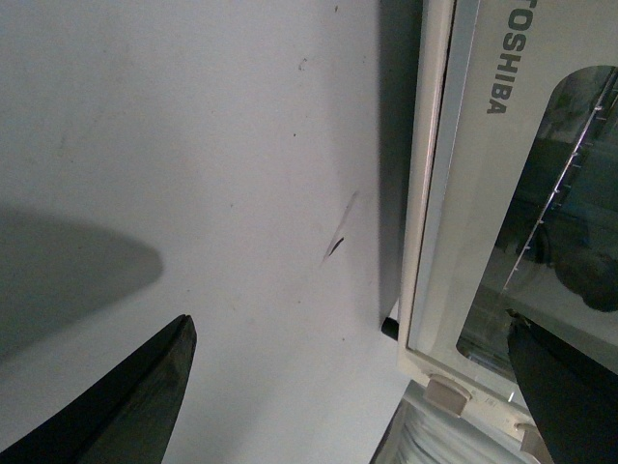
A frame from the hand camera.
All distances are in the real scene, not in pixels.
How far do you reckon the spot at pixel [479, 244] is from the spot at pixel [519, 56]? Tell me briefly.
It's about 90 mm.

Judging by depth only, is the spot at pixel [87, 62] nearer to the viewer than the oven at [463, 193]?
yes

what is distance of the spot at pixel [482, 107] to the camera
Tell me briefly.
Roughly 134 mm from the viewpoint.

